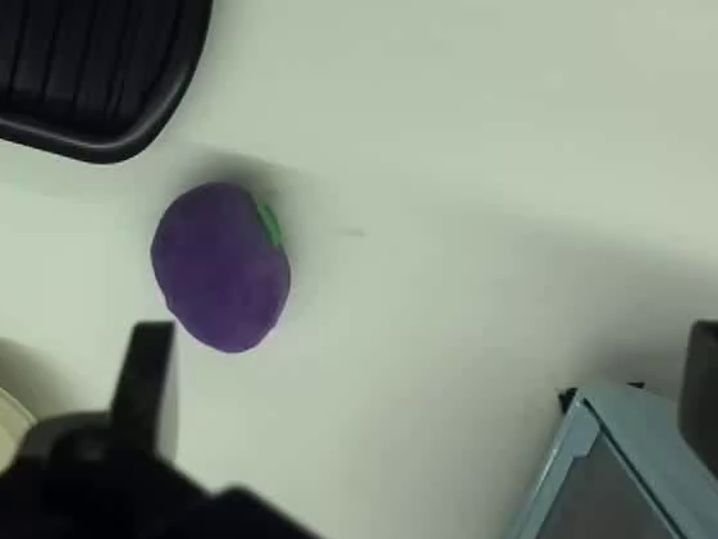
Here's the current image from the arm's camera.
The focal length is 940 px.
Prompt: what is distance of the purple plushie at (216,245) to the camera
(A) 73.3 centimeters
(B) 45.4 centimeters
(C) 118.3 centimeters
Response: B

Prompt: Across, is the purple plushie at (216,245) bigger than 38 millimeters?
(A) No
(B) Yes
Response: B

